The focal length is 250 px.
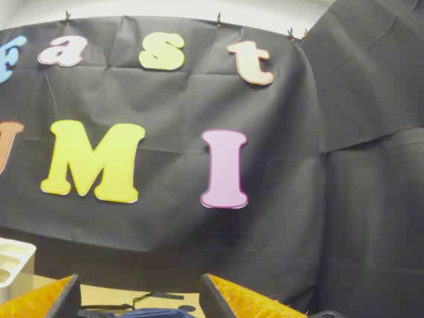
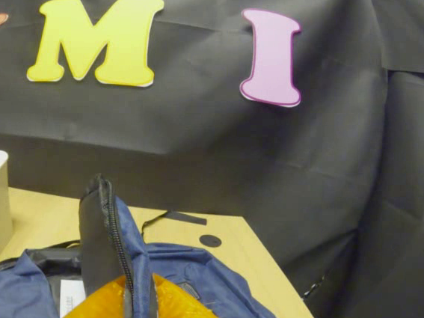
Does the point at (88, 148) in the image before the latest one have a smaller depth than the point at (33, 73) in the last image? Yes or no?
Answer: No
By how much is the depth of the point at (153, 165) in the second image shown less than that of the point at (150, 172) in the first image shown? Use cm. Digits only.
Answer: 18.6
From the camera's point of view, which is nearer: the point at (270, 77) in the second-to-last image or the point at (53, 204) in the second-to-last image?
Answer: point at (53, 204) in the second-to-last image
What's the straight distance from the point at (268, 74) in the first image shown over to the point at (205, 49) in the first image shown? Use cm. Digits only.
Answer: 29.6
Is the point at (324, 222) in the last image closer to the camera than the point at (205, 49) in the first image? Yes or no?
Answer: Yes
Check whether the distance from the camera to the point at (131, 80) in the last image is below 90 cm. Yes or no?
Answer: Yes
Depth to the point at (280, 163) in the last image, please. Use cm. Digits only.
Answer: 66.2
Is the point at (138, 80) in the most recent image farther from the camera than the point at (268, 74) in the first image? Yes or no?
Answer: No
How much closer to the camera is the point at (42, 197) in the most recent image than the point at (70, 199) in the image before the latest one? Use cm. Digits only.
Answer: 15.7
